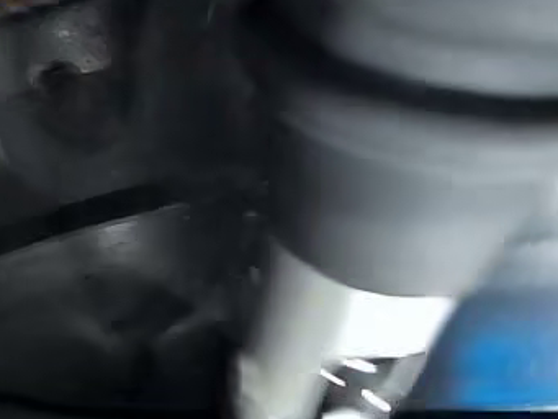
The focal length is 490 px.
> What's the spatial distance between point x=390, y=28 and point x=439, y=226 in m?
0.03 meters.
> distance from point x=427, y=272 to point x=449, y=146 in m?
0.02 meters.
> Give me the range from the camera to point x=393, y=23. Answer in m.
0.07 meters.
> Say whether point x=436, y=198 is located less than 0.1 meters from the camera that shot this.
Yes.
> Camera distance of point x=427, y=272 in m?
0.08 meters.
> Estimate the distance from the camera to point x=449, y=146. Answer in m.
0.07 meters.
> Need depth of point x=439, y=226 from the camera. Answer in m.
0.08 meters.
